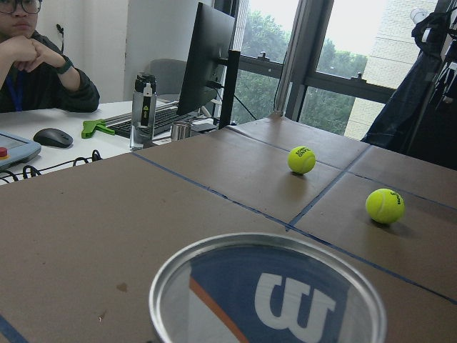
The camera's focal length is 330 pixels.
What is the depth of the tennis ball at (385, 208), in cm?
63.1
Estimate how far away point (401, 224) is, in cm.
66.7
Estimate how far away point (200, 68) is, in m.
1.034
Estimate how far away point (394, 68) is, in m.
2.435
